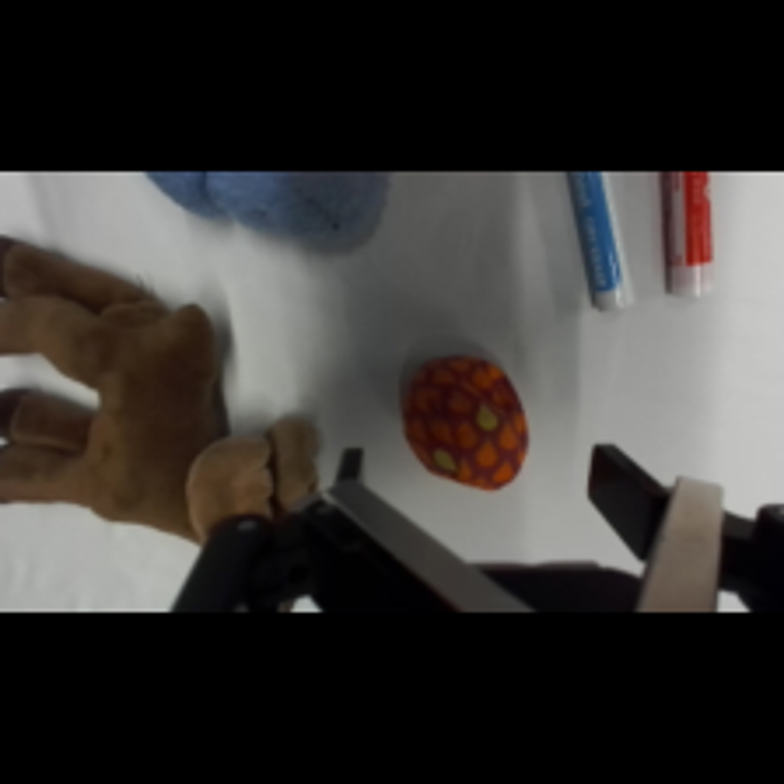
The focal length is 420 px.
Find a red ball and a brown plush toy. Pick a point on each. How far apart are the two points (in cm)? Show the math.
Red ball: at (467, 421), depth ≈ 19.9 cm
Brown plush toy: at (124, 411), depth ≈ 18.9 cm
Difference in the image plane ≈ 15.5 cm
Depth difference = 19.9 - 18.9 = 1.0 cm
Distance = sqrt(difference in the image plane^2 + depth difference^2) = sqrt(15.5^2 + 1.0^2) = 15.5 cm
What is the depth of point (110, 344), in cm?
18.3
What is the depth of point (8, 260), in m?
0.20
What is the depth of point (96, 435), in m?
0.20
